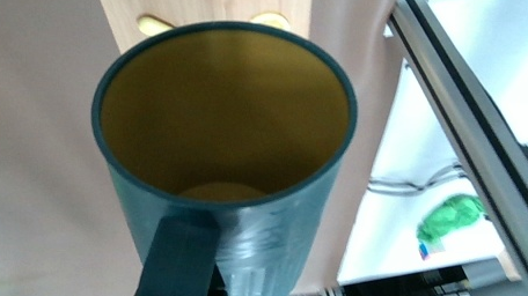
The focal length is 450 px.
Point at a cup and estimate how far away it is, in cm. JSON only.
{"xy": [228, 215], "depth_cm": 11.6}
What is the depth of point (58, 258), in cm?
107.2
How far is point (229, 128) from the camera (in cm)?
19.1
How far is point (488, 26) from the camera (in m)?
0.64
